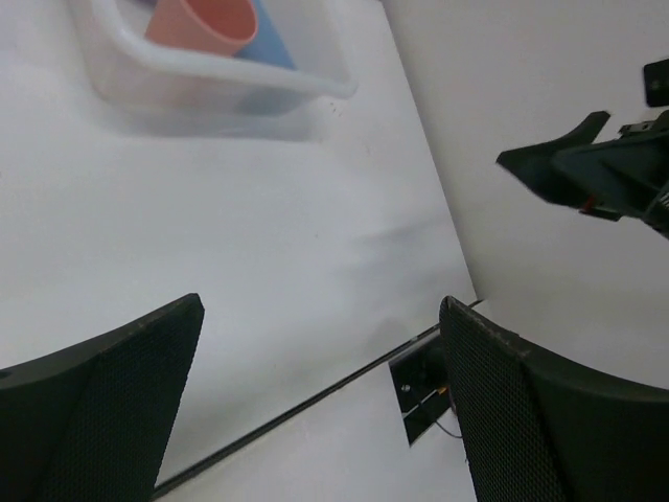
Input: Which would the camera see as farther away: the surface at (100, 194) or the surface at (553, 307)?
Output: the surface at (553, 307)
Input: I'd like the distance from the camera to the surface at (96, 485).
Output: around 85 mm
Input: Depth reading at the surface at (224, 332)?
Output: around 440 mm
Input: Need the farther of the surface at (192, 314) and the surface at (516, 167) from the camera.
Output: the surface at (516, 167)
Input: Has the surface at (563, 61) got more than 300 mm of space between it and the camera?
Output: yes
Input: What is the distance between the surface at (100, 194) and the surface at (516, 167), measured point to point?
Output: around 404 mm
